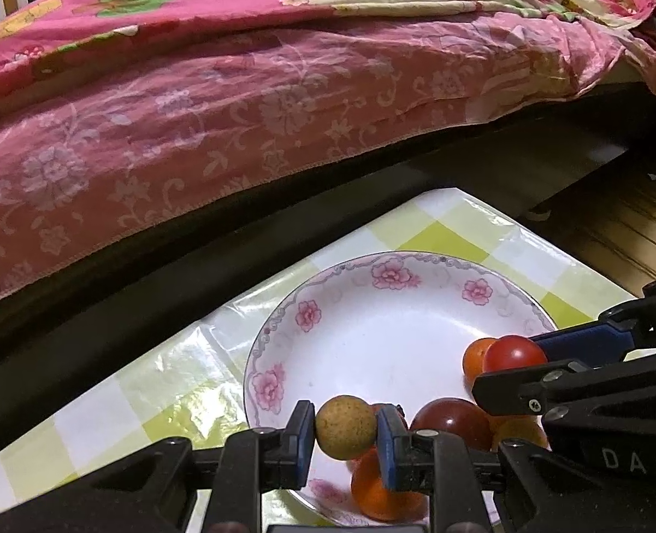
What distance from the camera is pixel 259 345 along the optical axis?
22.7 centimetres

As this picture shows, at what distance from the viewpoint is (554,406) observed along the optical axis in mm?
100

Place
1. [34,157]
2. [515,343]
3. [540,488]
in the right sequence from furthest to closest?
[34,157], [515,343], [540,488]

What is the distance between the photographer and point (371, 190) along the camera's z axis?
337mm

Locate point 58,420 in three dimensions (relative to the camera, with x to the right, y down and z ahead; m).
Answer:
(-0.186, 0.097, 0.218)

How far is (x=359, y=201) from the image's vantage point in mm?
336

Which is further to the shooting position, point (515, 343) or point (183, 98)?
point (183, 98)

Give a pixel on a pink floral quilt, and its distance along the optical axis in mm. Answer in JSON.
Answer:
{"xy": [234, 75], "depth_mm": 254}

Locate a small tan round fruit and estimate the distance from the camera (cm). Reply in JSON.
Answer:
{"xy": [346, 427], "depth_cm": 14.0}

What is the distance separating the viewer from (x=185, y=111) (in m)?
0.240

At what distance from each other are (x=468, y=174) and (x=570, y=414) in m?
0.353

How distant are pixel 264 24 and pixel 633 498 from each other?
1.088 feet

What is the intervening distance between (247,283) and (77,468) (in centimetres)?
18.1

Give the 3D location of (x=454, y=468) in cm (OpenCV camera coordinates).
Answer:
(2.9, 4.6, 8.2)

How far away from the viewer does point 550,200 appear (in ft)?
2.837

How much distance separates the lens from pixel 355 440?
0.139 meters

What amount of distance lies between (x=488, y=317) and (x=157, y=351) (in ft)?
0.729

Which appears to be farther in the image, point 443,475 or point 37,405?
point 37,405

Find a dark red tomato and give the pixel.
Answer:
[450, 422]

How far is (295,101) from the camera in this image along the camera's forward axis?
0.901 feet
